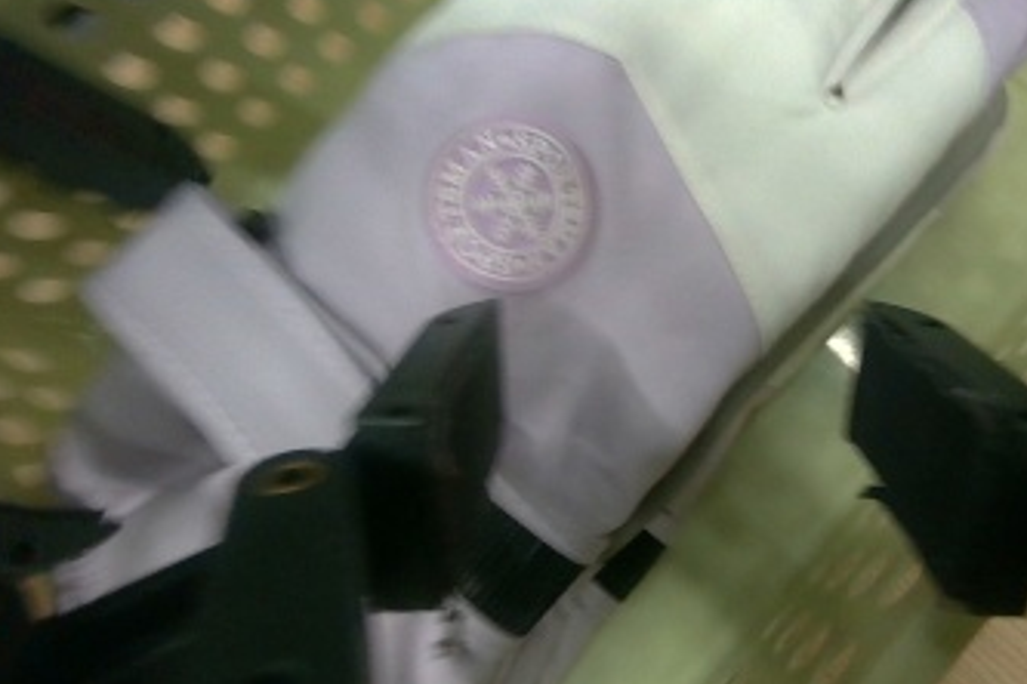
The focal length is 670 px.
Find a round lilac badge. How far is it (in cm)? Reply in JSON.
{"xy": [513, 204], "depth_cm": 10.1}
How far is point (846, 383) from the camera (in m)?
0.169
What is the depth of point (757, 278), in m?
0.098
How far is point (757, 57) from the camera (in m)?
0.104
